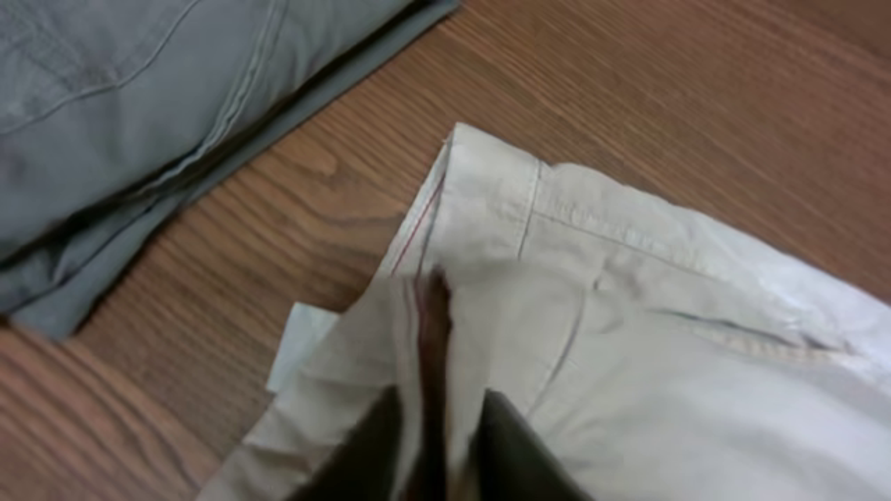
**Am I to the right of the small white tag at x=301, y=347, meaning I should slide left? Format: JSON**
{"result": true}

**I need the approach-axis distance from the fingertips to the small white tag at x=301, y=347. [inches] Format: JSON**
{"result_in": 3.1}

